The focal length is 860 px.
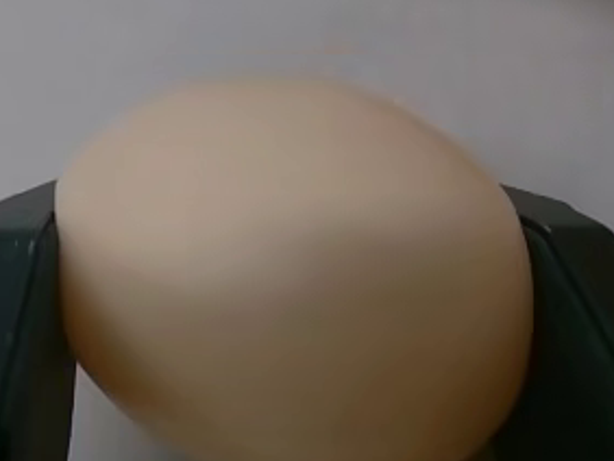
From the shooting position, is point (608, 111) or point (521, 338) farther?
point (608, 111)

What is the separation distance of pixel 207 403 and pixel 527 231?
0.04m

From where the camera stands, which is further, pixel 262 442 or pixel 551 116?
pixel 551 116

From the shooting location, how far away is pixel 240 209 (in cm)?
7.3

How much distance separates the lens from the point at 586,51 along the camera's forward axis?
0.11 m

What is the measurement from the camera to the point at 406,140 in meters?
0.08

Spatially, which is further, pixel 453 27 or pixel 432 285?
pixel 453 27

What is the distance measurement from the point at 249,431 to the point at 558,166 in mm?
46

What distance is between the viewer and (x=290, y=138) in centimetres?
7.8

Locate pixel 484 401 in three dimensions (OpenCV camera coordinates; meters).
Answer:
(0.015, 0.015, 0.079)

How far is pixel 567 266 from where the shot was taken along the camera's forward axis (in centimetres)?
8.0

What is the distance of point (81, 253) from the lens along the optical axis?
0.08 meters

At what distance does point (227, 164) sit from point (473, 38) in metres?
0.05

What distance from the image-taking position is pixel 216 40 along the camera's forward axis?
0.12m

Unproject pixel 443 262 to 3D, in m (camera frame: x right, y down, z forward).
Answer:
(0.011, 0.003, 0.074)

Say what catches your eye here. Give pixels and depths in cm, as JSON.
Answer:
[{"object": "tan-orange loose egg", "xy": [295, 283], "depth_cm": 7.2}]

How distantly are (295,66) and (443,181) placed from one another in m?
0.04

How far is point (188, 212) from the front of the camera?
0.243ft
